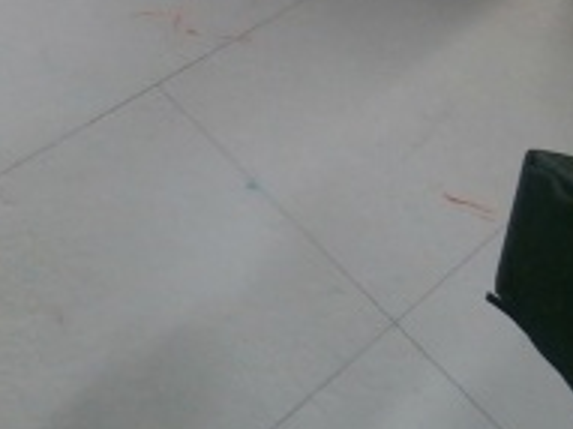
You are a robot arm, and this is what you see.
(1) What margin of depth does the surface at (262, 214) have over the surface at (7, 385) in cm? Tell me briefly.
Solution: About 3.5 cm further away.
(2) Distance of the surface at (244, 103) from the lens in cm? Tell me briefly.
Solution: Somewhere near 18.6 cm.
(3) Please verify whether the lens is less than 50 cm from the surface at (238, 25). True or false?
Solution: true
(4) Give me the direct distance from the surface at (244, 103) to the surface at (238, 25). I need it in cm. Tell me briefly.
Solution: About 3.1 cm.
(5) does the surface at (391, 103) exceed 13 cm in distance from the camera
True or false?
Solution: true
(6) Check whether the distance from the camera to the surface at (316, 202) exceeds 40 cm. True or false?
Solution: false
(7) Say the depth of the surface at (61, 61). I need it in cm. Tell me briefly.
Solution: It's roughly 18.3 cm from the lens.
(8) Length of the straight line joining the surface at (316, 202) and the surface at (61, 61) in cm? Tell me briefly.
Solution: Roughly 8.4 cm in a straight line.
